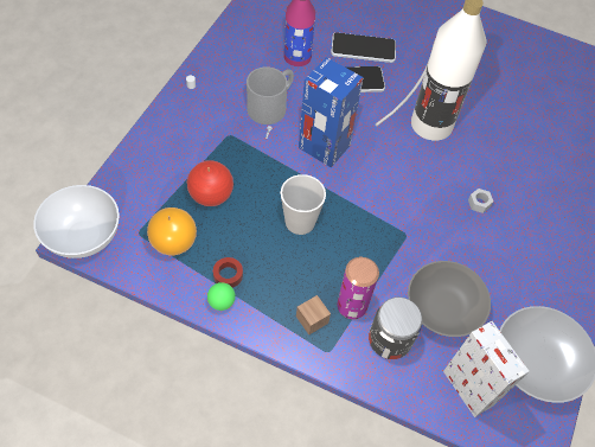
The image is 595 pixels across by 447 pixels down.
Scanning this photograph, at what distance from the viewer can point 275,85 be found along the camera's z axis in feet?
4.469

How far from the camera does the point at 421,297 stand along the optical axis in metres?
1.160

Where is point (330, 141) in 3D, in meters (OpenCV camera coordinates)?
(0.061, -0.152, 1.246)

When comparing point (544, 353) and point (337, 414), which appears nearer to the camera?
point (544, 353)

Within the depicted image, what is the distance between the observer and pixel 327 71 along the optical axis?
1175 millimetres

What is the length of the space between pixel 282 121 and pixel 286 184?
0.236 meters

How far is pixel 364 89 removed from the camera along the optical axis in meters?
1.408

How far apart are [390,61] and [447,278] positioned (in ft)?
1.757

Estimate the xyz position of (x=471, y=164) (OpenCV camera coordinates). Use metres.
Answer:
(0.347, -0.119, 1.330)

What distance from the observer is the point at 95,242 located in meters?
1.188

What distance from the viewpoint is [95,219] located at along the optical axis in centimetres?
121.1

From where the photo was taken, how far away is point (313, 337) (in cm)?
111.8

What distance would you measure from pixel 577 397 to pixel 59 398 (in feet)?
4.585

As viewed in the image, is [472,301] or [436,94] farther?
[436,94]

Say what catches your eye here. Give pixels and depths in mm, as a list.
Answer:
- can (357, 287): 1032 mm
- mug (267, 85): 1368 mm
- bowl (76, 221): 1208 mm

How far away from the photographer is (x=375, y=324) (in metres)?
1.056

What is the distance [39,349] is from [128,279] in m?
0.942
